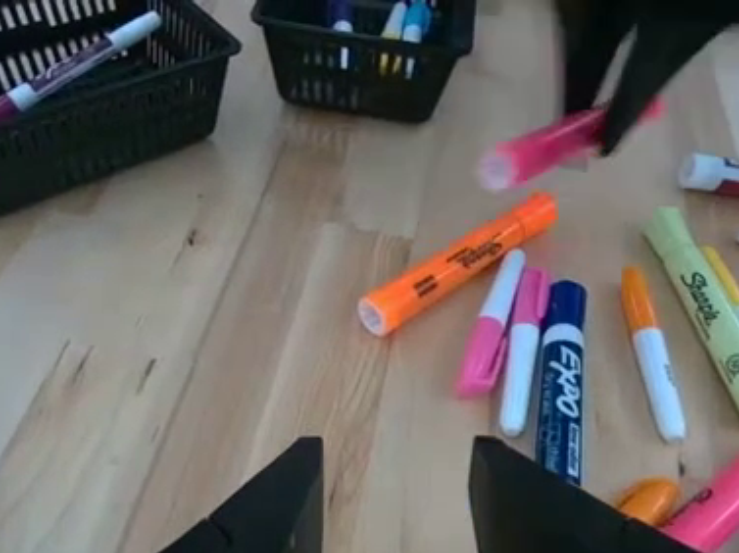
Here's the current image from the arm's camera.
To get the orange marker at (424, 285) over to the blue cap at (567, 295), would it have to go right or left in the image?
Answer:
right
From the blue-capped marker at (559, 438), is the gripper toward the left or right edge of the image?
Answer:
left
Does the blue-capped marker at (559, 438) need to move down or up in the image so that it reaches the orange marker at (424, 285)?
Answer:
up
Compared to the blue cap at (567, 295), which way vertically is the blue-capped marker at (559, 438) in the image, down or up?
Answer:
down
